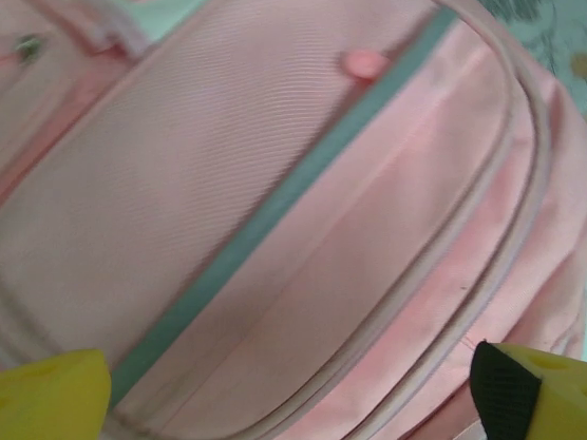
The surface at (332,425) is at a depth of 165 millimetres.
The surface at (259,409) lies at a distance from the surface at (317,282) of about 50 millimetres.
The direct distance between the surface at (77,318) and the surface at (332,425) works out to 108 millimetres.
From where the picture was taken, the surface at (400,396) is about 163 millimetres away.
Along the camera's viewing axis, the surface at (150,330) is 152 millimetres out.
